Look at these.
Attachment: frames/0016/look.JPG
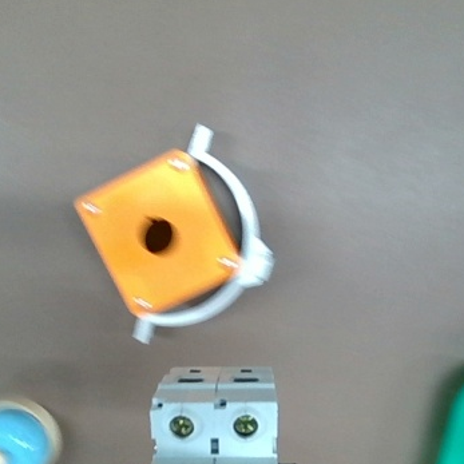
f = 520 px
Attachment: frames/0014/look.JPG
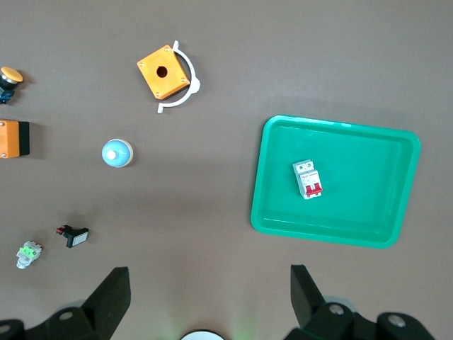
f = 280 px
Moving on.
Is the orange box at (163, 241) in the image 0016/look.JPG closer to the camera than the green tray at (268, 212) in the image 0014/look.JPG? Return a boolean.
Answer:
True
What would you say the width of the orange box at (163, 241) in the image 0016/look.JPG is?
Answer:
7.5 centimetres
